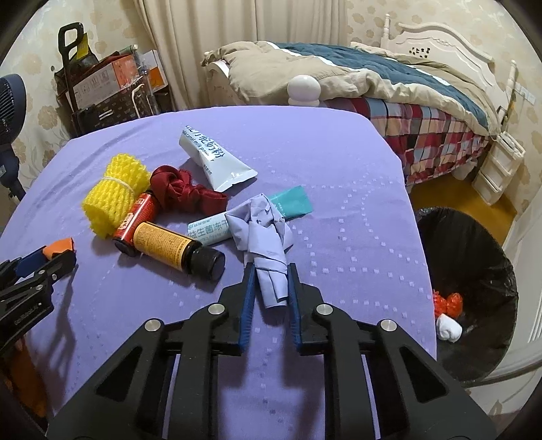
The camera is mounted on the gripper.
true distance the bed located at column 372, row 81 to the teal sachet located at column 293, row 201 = 41.2cm
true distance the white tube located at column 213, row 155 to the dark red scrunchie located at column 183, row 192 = 4.8cm
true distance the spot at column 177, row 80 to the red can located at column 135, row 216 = 189.3cm
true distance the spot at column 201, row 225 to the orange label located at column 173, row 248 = 2.8cm
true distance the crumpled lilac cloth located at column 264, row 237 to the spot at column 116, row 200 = 12.7cm
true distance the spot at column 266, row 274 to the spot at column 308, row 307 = 3.6cm
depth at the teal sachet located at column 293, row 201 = 15.9cm
